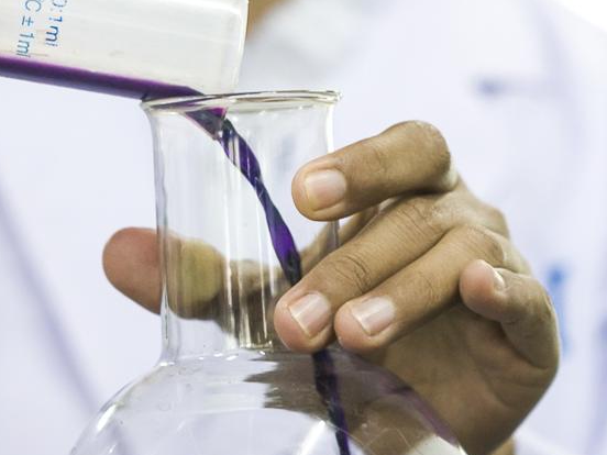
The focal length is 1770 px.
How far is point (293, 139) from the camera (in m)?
0.456
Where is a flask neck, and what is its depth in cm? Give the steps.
Location: (232, 222)
Opposite edges: (212, 354), (250, 108)
Size in the image = √((250 − 212)² + (354 − 108)²) = 249 px
Physical size ≈ 6.4 cm
Distance from the camera = focal length × physical size ÷ size in the image = 1770 × 6.4 ÷ 249 = 45.5 cm
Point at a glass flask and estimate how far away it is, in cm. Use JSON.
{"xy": [238, 350], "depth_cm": 45.9}
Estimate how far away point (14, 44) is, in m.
0.467
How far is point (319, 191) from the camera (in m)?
0.454
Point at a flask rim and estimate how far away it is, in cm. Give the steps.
Location: (246, 102)
Opposite edges: (141, 104), (341, 98)
Size in the image = √((341 − 141)² + (104 − 98)²) = 200 px
Physical size ≈ 5.0 cm
Distance from the camera = focal length × physical size ÷ size in the image = 1770 × 5.0 ÷ 200 = 44.2 cm
